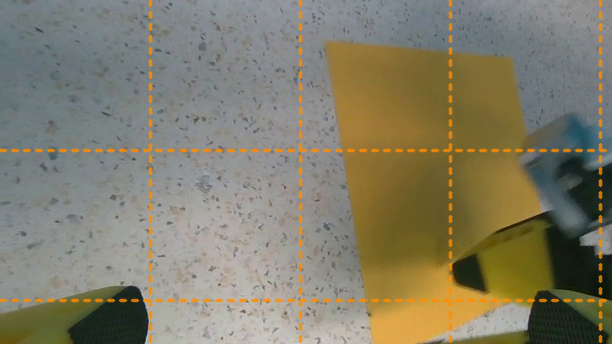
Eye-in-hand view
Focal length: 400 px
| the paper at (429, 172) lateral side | right |
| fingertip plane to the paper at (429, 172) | 18.0 cm |
